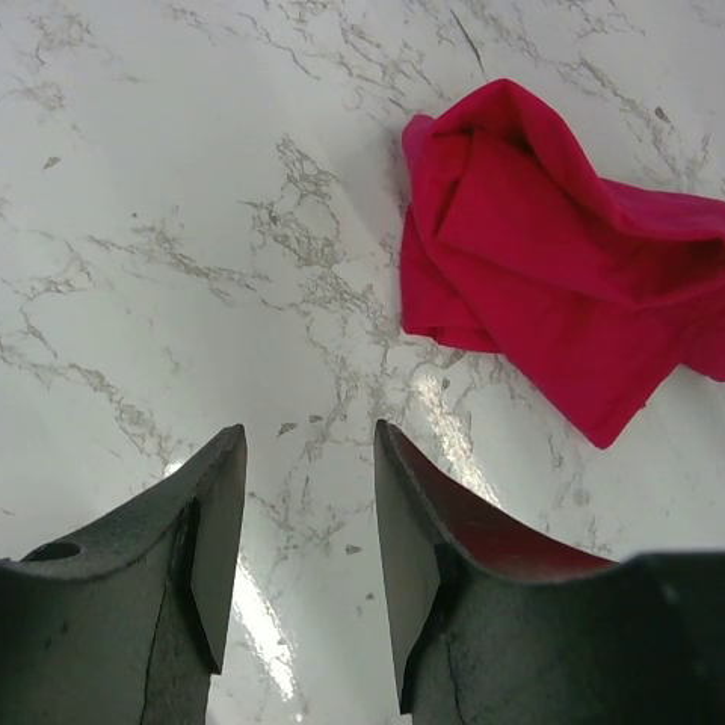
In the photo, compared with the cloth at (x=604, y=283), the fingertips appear lower.
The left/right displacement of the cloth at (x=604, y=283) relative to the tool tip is 17.1 cm right.
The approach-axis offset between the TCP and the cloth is 17.3 cm.
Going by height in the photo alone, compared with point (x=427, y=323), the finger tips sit lower.
